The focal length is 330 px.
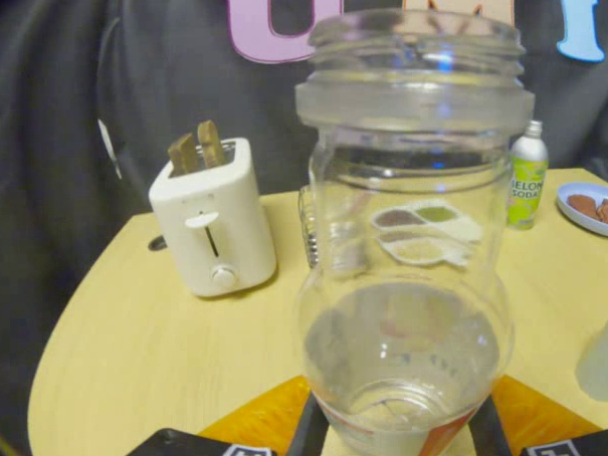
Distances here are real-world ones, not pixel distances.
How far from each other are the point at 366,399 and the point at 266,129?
2.282ft

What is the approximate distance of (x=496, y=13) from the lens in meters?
0.51

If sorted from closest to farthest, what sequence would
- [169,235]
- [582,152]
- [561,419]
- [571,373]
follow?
[561,419] < [571,373] < [169,235] < [582,152]

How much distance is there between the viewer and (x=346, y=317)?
81 millimetres

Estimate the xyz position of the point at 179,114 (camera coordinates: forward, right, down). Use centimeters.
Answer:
(66.8, -29.9, -28.7)

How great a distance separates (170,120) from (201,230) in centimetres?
47.8

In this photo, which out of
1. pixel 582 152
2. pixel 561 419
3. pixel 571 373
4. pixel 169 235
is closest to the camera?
pixel 561 419

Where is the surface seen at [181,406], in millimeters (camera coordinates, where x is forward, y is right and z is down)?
(259, -135, 187)

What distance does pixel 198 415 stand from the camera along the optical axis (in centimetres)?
24.9

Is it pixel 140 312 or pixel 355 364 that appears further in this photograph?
pixel 140 312

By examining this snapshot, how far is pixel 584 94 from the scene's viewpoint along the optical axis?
0.55 meters

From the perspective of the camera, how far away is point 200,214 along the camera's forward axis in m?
0.34

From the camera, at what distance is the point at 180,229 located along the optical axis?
1.124 feet

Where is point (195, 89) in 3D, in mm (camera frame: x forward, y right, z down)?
(643, -262, -340)

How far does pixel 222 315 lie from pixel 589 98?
0.98 meters

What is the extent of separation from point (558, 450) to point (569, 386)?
260 millimetres

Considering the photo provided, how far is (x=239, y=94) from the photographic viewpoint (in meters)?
0.66

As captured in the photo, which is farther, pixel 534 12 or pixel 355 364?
pixel 534 12

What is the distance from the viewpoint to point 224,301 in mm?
400

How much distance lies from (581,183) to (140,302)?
2.730 ft

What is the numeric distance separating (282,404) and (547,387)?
10.54 inches

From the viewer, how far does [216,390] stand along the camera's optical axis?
10.88 inches

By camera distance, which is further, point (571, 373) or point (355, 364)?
point (571, 373)
